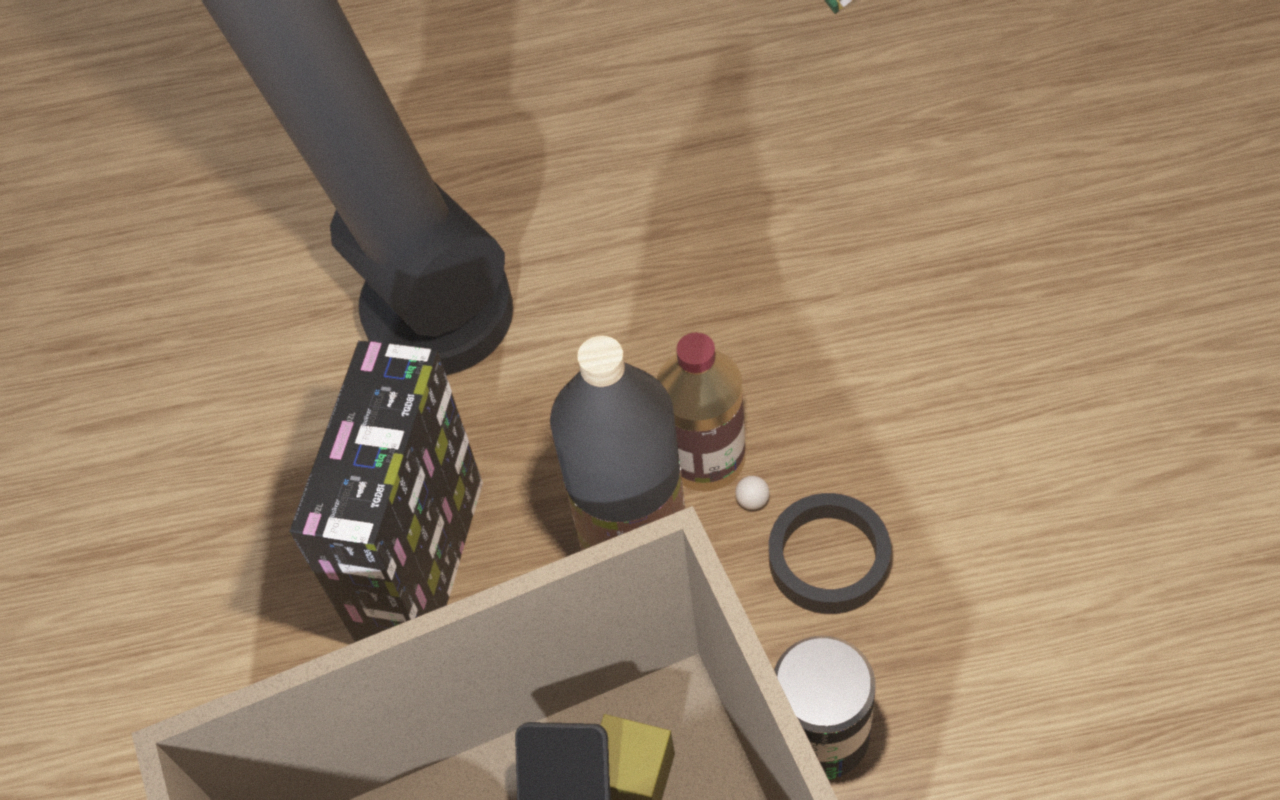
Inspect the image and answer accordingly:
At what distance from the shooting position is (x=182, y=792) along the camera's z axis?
1.038 metres

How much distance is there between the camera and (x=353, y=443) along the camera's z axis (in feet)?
3.745

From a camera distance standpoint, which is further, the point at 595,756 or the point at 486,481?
the point at 486,481

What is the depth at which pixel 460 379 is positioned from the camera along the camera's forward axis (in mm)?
1415

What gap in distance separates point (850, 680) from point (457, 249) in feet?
1.591

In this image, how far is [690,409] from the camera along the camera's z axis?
1231mm

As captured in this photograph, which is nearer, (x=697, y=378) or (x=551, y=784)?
(x=551, y=784)

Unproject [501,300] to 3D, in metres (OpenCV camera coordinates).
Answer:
(-0.125, -0.090, 1.414)

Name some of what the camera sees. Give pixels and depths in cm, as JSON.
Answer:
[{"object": "bottle", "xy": [615, 445], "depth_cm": 107.3}]

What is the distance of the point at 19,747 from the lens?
1.260 meters

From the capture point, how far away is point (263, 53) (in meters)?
1.071

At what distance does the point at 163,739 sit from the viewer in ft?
3.339

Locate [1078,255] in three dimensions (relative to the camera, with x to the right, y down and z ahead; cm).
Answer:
(40.2, -13.2, 143.1)

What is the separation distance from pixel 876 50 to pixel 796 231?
0.804ft

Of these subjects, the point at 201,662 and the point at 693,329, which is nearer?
the point at 201,662

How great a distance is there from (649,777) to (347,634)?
0.978 ft

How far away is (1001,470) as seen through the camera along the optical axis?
1320 mm

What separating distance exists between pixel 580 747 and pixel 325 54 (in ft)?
1.716
